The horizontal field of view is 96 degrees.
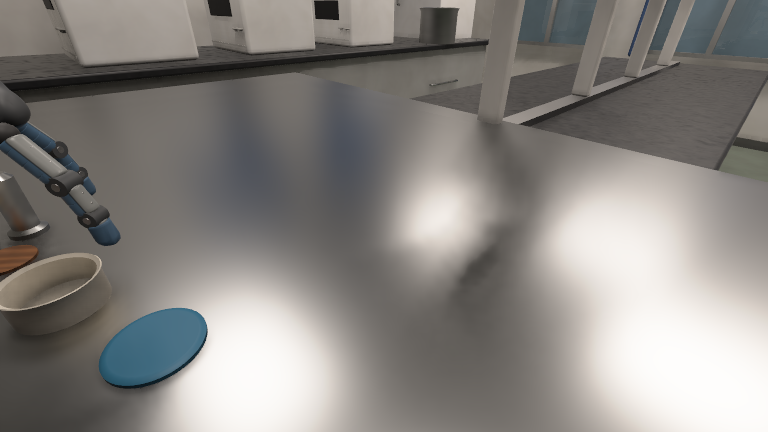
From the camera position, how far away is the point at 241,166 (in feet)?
2.759

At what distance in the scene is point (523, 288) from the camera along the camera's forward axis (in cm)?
48.5

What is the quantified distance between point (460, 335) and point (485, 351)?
33mm

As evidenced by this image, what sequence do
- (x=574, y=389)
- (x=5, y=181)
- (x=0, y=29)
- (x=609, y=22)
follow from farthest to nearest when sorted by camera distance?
(x=0, y=29) > (x=609, y=22) > (x=5, y=181) > (x=574, y=389)

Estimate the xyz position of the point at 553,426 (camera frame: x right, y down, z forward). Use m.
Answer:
(0.159, 0.197, 0.325)

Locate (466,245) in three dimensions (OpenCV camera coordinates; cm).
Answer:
(13.6, 4.9, 57.2)

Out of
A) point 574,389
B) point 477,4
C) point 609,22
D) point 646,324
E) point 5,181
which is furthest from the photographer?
point 477,4

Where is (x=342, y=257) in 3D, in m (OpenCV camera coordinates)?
(-0.065, 0.065, 0.540)

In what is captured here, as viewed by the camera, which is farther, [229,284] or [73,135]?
[73,135]

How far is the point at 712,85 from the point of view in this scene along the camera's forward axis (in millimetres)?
2194

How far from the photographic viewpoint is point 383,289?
48.0cm

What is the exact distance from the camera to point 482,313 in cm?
44.4

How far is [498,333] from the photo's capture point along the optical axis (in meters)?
0.417

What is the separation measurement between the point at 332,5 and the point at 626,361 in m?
3.258

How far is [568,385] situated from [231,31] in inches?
112.08

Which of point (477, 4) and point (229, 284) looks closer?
point (229, 284)

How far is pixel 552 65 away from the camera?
477.9cm

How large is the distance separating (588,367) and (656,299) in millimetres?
180

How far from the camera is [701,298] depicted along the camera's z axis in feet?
1.550

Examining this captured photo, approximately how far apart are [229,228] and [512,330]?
480 mm

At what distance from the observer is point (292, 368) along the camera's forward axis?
37.3 centimetres

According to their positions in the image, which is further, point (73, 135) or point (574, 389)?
point (73, 135)

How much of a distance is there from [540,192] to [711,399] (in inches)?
18.01
